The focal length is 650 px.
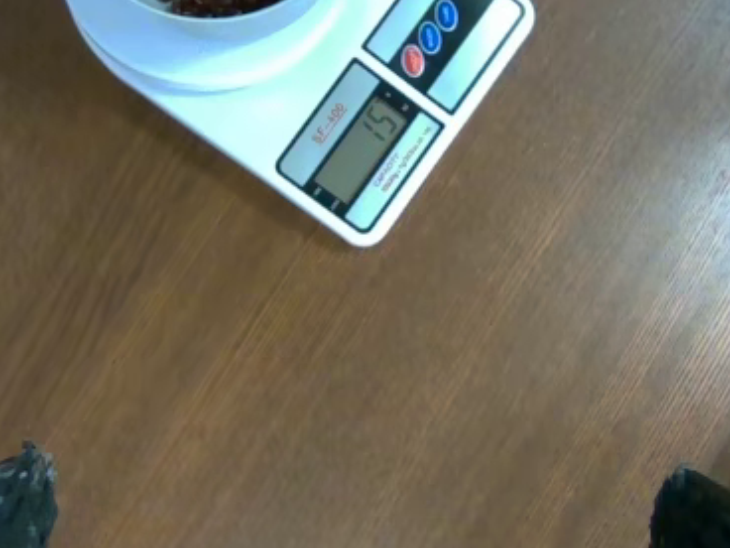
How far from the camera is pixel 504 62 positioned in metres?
0.322

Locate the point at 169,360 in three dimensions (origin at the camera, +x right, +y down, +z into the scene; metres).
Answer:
(-0.098, 0.043, 0.323)

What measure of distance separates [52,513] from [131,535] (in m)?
0.246

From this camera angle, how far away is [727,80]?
0.337 metres

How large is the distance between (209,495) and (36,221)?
164mm

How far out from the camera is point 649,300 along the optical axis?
1.075 feet

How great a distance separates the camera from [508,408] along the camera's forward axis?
12.71 inches

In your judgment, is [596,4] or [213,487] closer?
[213,487]

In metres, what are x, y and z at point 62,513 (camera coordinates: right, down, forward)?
(-0.149, 0.118, 0.317)

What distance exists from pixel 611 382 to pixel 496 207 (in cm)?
10.5

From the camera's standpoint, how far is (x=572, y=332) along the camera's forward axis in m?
0.326

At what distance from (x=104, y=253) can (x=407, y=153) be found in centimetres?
16.1

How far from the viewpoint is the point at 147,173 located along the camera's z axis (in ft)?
1.083

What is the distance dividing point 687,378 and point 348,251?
18.3cm

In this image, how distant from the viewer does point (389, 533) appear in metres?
0.318

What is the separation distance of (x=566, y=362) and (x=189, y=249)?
0.653ft

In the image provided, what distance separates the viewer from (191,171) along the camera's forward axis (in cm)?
33.0

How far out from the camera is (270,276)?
0.326 metres

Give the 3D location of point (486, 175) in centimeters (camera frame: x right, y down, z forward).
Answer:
(6.3, -5.1, 33.1)
